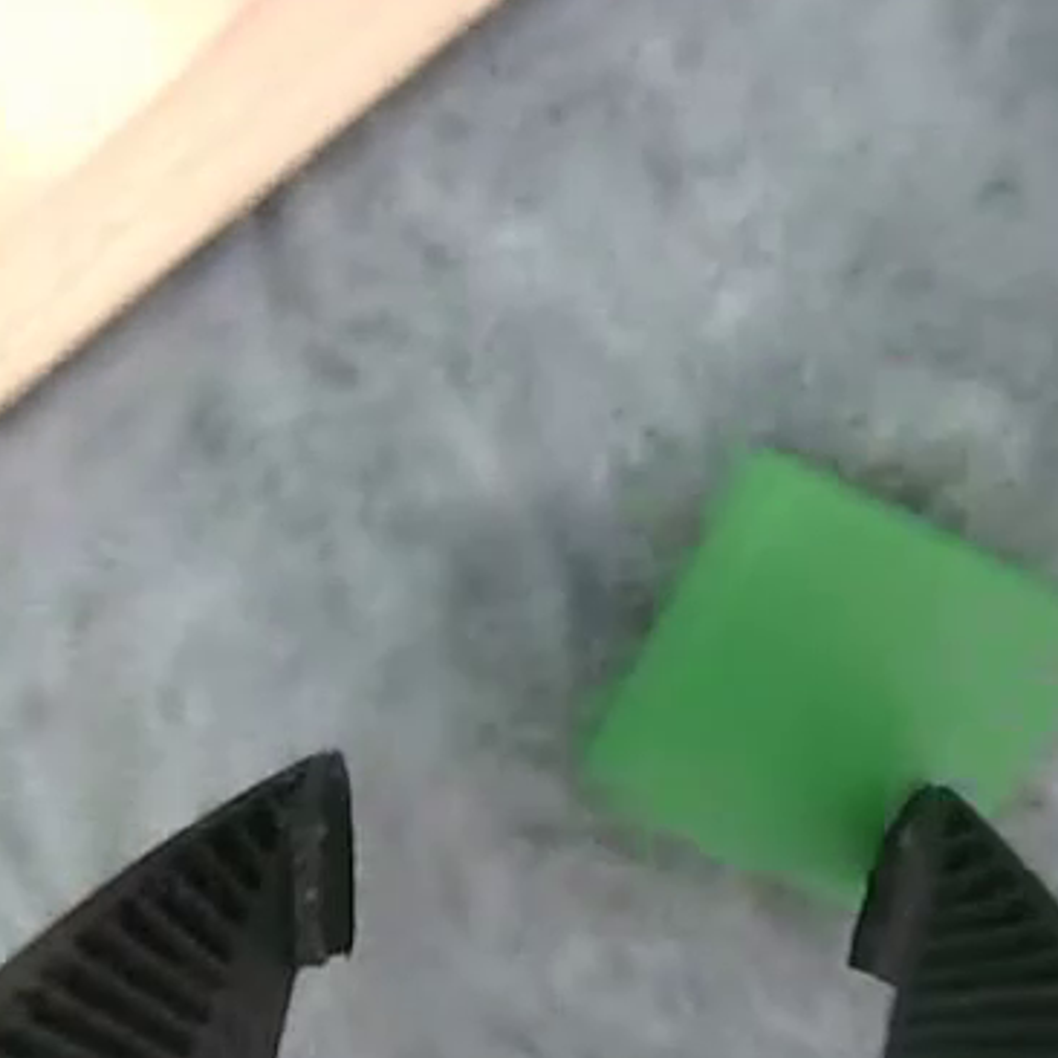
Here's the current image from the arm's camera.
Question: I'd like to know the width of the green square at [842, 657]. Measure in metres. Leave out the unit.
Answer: 0.039

